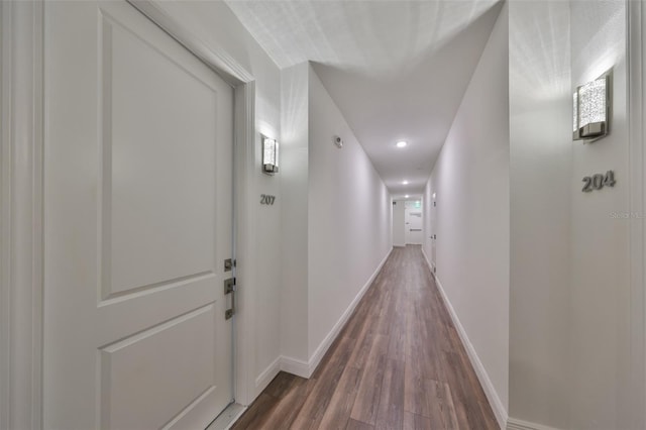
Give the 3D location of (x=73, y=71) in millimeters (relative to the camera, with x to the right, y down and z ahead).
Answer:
(-879, -506, 764)

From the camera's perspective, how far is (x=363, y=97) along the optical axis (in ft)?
7.80

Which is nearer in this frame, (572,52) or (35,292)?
(35,292)

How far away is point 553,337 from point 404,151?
3515 millimetres

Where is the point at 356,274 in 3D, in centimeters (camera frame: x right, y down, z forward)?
(54, 95, 350)

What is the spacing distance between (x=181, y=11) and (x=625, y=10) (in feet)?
6.50

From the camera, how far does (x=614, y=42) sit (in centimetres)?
96

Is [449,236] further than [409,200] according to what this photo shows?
No

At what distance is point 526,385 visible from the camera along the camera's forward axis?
4.08 feet

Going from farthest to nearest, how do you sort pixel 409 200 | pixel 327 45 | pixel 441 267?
pixel 409 200 → pixel 441 267 → pixel 327 45

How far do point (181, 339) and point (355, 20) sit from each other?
221 centimetres

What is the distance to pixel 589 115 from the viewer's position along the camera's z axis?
3.35 ft

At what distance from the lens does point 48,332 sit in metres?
0.70

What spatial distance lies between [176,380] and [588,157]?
2.41 metres

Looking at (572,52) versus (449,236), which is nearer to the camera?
(572,52)

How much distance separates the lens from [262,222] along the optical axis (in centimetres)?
167

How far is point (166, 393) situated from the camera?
3.62 feet

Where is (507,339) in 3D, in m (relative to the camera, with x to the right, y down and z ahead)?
(1.10, 0.75, 1.30)

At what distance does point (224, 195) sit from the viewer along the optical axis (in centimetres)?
147

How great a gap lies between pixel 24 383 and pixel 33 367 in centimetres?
4

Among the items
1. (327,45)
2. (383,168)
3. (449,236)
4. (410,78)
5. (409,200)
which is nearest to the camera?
(327,45)

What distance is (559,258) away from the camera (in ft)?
3.92

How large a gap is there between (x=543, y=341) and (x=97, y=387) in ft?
7.02
